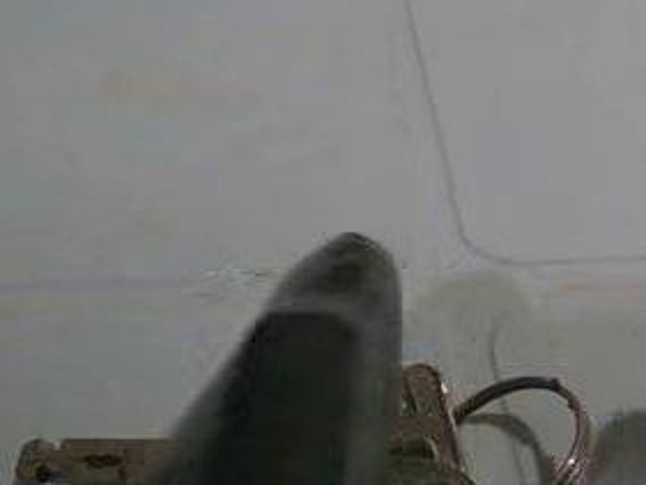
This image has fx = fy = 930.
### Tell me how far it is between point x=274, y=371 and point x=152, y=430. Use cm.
3.8 cm.

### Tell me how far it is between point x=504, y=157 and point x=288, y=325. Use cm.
6.0 cm.

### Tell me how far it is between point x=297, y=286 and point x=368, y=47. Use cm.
6.9 cm.

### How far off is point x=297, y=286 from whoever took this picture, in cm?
10.7 cm.

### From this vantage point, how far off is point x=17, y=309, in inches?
5.3 in.

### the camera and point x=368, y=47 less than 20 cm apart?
Yes.

